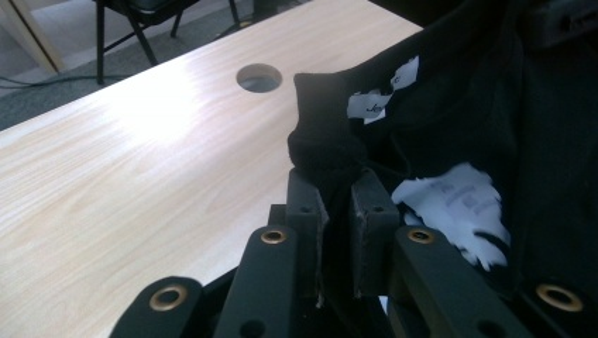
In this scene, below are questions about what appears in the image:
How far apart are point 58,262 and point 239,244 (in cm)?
11.8

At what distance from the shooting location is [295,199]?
0.279 feet

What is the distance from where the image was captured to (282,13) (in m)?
0.411

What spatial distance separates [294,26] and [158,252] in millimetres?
319

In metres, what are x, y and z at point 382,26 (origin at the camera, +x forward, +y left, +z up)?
(0.417, -0.117, 0.196)

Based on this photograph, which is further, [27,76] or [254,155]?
[27,76]

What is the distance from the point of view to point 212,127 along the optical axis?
28.2 centimetres

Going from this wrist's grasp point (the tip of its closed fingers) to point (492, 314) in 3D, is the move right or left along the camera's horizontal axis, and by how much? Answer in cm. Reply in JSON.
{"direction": "right", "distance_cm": 2.0}

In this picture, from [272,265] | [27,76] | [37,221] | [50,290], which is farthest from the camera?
[27,76]

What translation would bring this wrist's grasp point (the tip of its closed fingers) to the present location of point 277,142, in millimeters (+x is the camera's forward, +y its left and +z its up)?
(165, 29, 30)

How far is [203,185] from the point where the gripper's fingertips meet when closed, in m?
0.159

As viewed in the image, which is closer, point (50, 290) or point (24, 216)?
point (50, 290)

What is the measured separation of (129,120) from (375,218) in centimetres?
27.2

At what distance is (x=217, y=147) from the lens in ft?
0.882

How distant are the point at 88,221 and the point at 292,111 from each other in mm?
193

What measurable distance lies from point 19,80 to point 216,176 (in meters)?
1.325

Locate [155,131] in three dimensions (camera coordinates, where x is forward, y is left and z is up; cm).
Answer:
(27.3, 12.7, 3.3)

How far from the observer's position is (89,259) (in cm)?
20.4

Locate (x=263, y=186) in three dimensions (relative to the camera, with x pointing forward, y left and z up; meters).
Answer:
(0.249, 0.028, -0.015)

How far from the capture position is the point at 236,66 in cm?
33.5

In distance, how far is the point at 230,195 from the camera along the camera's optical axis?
24.2cm

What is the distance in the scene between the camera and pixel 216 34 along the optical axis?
1.421m

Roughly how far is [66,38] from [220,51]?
49.24 inches

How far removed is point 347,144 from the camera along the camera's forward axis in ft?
0.307

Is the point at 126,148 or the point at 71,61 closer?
the point at 126,148

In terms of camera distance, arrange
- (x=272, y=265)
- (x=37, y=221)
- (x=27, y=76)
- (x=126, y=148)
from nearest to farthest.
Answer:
1. (x=272, y=265)
2. (x=37, y=221)
3. (x=126, y=148)
4. (x=27, y=76)

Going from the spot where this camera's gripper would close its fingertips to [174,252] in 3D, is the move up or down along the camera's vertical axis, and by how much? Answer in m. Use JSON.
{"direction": "down", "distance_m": 0.052}
